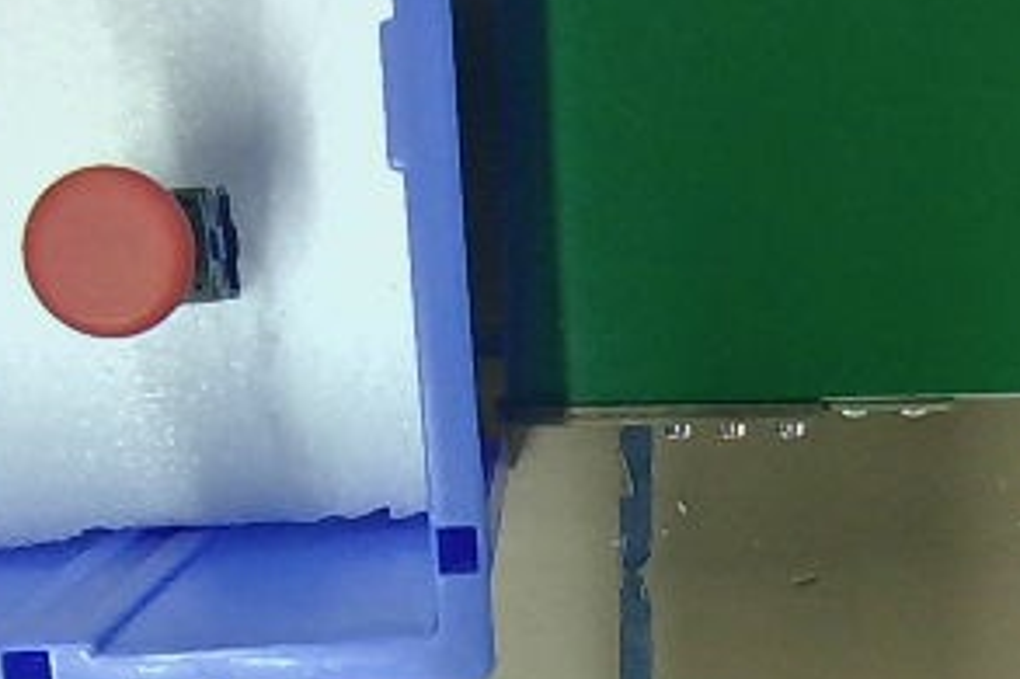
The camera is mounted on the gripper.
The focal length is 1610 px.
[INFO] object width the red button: 38 millimetres
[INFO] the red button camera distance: 361 millimetres
